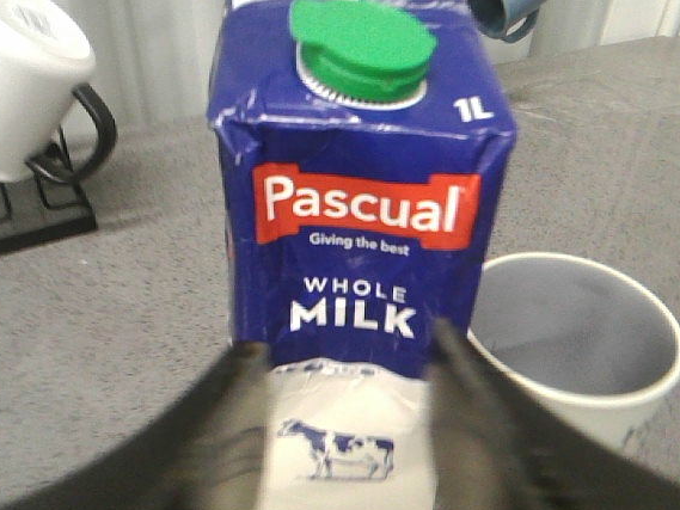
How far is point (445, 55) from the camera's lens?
0.122 m

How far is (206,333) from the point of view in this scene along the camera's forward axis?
12.98 inches

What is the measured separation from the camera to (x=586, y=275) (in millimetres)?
242

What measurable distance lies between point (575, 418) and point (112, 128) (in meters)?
0.318

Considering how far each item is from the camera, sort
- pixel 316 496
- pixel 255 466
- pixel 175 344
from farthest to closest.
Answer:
1. pixel 175 344
2. pixel 316 496
3. pixel 255 466

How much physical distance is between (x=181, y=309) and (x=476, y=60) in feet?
0.862

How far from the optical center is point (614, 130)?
0.622 meters

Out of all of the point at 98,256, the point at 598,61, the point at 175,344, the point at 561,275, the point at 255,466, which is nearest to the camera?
the point at 255,466

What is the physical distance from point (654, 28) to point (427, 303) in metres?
0.960

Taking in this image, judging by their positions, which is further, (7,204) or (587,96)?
(587,96)

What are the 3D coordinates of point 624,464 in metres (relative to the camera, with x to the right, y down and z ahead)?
(0.033, 0.024, 0.069)

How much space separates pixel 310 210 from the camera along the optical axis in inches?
4.42

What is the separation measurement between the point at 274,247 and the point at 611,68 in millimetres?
810

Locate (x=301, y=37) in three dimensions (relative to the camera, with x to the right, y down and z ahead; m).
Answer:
(-0.007, -0.041, 0.111)

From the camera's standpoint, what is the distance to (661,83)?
0.754 m

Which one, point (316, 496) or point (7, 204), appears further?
point (7, 204)

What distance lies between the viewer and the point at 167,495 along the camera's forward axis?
0.202 feet

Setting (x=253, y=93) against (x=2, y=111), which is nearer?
(x=253, y=93)

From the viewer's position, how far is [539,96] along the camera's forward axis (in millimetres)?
687

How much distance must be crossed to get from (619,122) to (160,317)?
54.0cm

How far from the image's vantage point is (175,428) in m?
0.079

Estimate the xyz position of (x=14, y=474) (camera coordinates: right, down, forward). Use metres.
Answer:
(-0.139, 0.094, 0.258)
